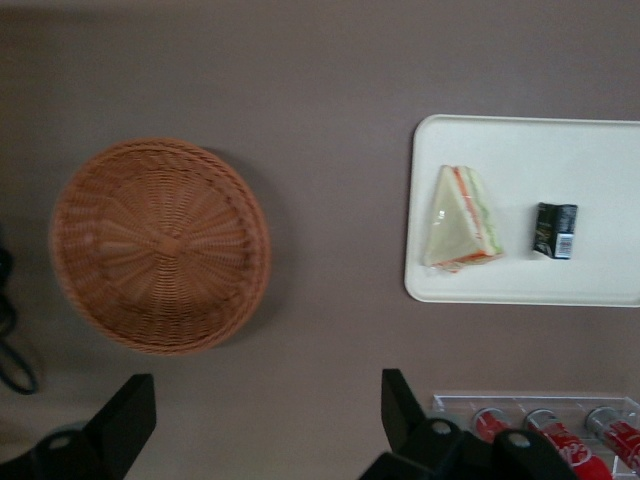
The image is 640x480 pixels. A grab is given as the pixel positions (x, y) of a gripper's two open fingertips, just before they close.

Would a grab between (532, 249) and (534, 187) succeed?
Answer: No

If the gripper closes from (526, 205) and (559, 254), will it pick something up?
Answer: No

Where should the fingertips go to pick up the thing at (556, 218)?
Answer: [[548, 261], [551, 198]]

